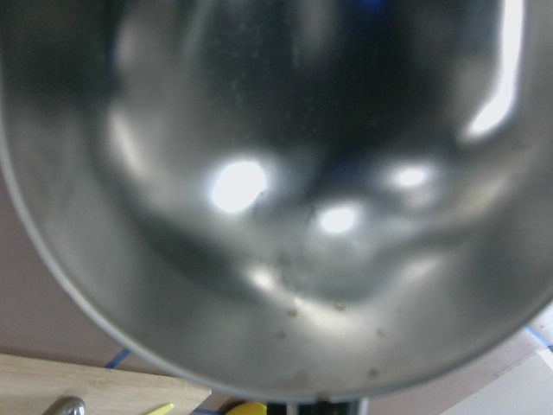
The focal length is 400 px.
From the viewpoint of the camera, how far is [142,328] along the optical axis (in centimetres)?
11.6

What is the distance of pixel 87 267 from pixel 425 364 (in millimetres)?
110

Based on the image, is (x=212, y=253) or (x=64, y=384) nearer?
(x=212, y=253)

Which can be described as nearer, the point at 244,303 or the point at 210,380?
the point at 210,380

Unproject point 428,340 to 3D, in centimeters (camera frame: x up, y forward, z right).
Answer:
(-4.6, 13.6, 5.1)

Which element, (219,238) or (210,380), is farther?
(219,238)

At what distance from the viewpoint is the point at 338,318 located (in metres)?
0.145

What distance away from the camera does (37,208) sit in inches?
4.61

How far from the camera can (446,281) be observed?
0.492 feet

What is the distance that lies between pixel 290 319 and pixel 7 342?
357 mm

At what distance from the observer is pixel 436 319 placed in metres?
0.141

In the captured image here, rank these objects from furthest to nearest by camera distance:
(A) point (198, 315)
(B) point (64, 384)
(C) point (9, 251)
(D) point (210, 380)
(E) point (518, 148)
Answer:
(B) point (64, 384) → (C) point (9, 251) → (E) point (518, 148) → (A) point (198, 315) → (D) point (210, 380)

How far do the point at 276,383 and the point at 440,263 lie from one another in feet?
0.263

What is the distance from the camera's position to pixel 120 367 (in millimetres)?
446

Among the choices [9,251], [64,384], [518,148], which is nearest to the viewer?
[518,148]

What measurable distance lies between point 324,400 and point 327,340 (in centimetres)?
2.7

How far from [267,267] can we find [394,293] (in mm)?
49

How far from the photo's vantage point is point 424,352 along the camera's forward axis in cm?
13.2

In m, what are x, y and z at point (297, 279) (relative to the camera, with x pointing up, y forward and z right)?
(-0.028, 0.154, 0.008)

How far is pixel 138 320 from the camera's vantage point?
4.66 inches

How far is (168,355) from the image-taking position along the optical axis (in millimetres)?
112

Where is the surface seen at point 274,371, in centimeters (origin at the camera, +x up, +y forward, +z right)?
(-4.8, 11.7, -0.1)
